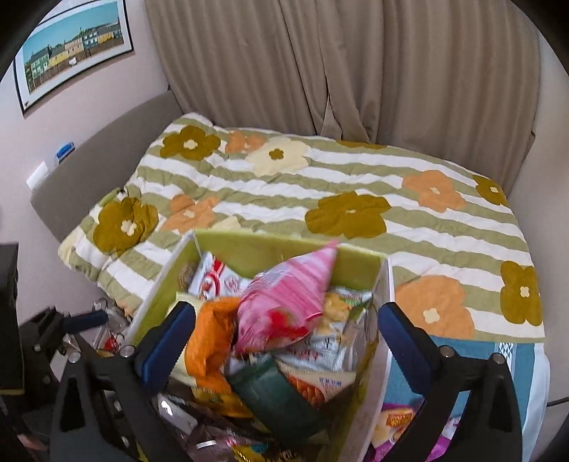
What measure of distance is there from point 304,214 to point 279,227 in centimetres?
9.2

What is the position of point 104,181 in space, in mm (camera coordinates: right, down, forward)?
(-882, -302, 766)

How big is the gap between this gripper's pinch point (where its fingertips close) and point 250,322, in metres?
0.07

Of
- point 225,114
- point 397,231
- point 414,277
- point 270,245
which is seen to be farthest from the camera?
point 225,114

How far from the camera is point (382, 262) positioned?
214mm

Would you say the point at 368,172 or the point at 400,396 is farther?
the point at 368,172

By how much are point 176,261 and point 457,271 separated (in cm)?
68.9

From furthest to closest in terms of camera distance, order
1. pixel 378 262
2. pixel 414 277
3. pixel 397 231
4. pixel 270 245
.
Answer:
1. pixel 397 231
2. pixel 414 277
3. pixel 270 245
4. pixel 378 262

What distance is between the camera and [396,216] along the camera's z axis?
63.8 cm

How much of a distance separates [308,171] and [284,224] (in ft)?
0.99

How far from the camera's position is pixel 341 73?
740 millimetres

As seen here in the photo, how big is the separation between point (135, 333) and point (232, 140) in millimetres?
1058

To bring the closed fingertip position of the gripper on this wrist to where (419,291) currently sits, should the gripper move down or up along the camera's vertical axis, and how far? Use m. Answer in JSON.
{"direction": "down", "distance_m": 0.089}

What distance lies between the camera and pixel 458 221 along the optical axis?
594 millimetres

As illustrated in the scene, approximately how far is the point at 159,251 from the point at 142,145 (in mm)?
730

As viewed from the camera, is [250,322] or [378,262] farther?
[378,262]

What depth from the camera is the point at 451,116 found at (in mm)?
733

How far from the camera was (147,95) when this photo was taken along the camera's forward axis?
2.908 feet

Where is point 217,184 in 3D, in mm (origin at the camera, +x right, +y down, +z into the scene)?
(-270, -238, 840)

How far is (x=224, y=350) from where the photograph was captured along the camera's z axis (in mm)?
190

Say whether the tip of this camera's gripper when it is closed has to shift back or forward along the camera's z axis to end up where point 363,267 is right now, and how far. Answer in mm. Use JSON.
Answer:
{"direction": "forward", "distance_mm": 98}

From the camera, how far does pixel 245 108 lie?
110.4 cm

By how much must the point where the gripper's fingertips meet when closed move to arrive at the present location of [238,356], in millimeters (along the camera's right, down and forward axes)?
(-48, 80, 69)

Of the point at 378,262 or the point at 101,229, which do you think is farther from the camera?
the point at 101,229

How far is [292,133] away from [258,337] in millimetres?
1210

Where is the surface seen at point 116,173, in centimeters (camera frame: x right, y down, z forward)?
(-84.4, -35.1, 81.6)

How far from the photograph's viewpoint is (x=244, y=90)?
1.01m
